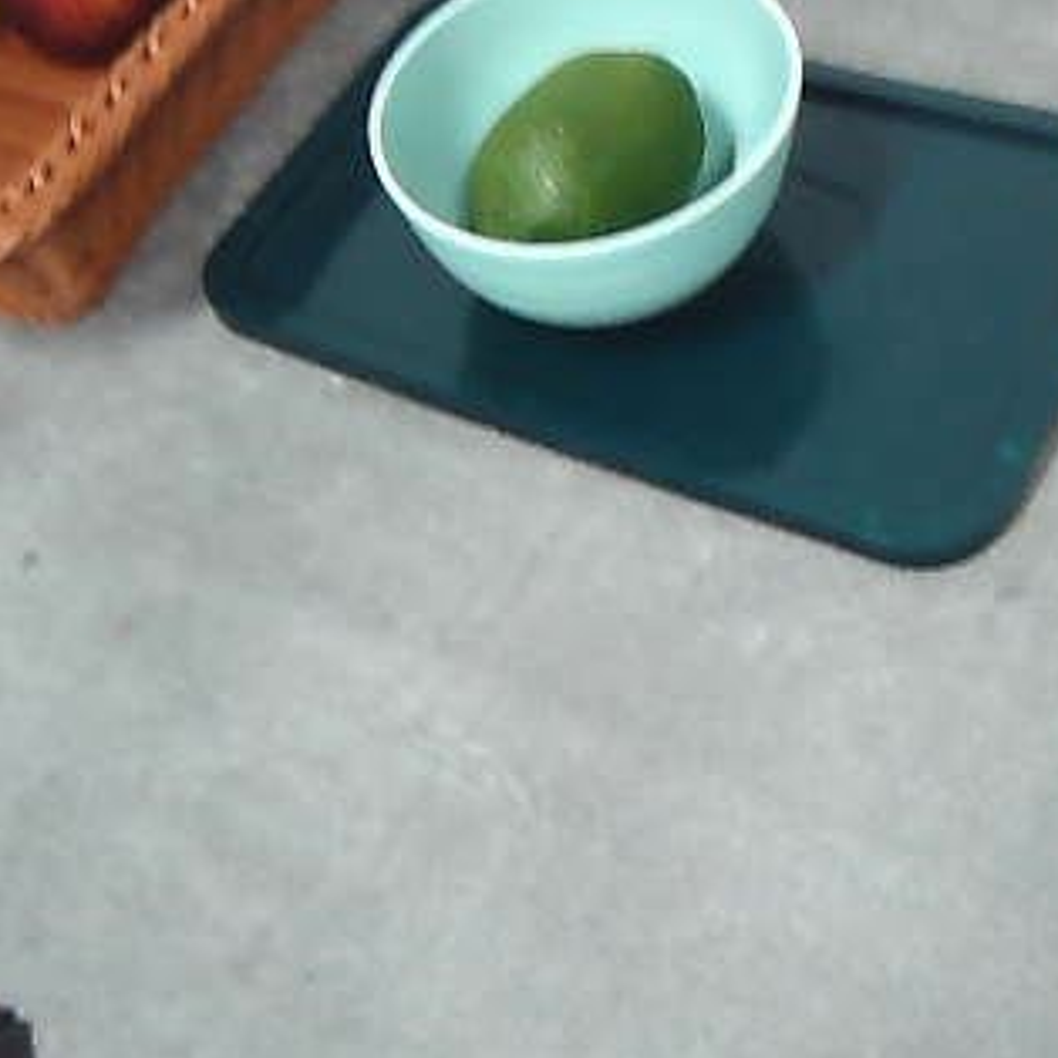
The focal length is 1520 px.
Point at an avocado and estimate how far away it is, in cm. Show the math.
Location: (584, 149)
Opposite edges: (480, 146), (702, 146)
Span in pixels = 702 - 480 = 222 px
True span ~ 6.2 cm
Depth = focal length * true span / span in pixels = 1520 * 6.2 / 222 = 42.5 cm
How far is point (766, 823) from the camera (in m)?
0.366
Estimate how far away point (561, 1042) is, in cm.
34.7
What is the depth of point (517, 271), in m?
0.398
